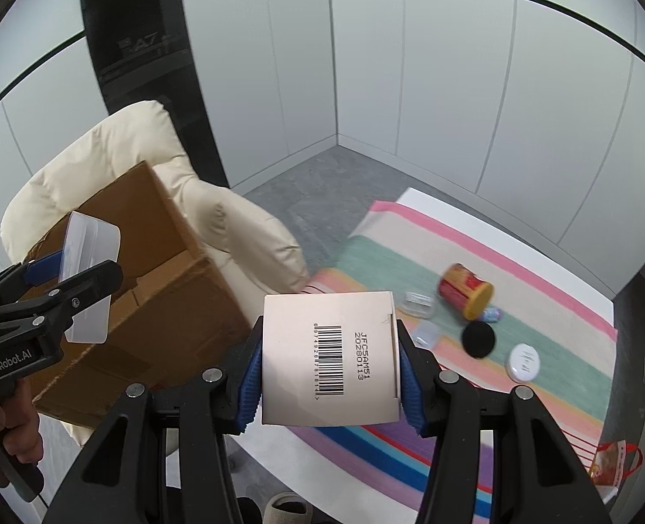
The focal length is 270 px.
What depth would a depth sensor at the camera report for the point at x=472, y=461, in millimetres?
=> 41 mm.
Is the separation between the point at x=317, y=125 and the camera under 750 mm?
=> No.
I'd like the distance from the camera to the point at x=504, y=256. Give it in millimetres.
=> 399 mm.
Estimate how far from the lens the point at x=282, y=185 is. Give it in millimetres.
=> 1340 mm.
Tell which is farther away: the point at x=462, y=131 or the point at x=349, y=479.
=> The point at x=462, y=131.
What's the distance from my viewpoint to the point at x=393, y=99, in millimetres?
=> 1079 mm.
